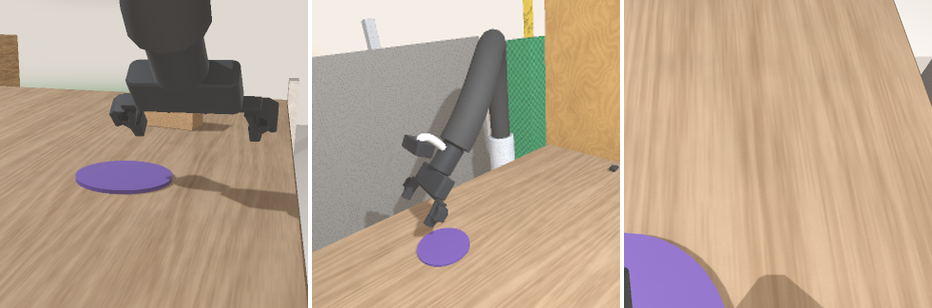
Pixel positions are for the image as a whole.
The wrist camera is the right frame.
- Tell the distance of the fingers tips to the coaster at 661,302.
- 6.9 cm
